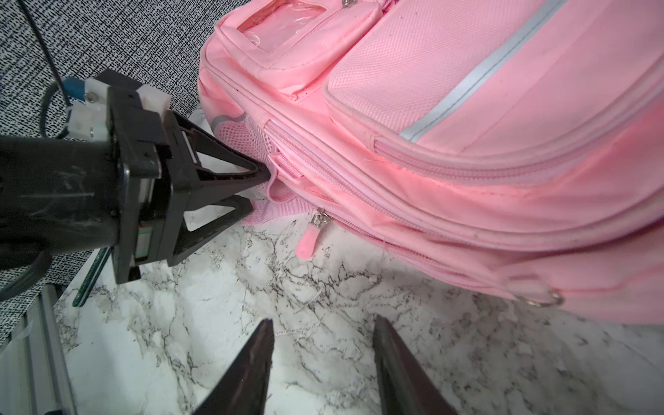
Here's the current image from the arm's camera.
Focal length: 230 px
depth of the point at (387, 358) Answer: 7.7 cm
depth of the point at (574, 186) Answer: 7.7 cm
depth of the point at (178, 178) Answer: 11.9 cm
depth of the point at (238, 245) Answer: 22.4 cm
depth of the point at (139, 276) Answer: 13.9 cm
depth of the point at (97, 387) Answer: 22.3 cm
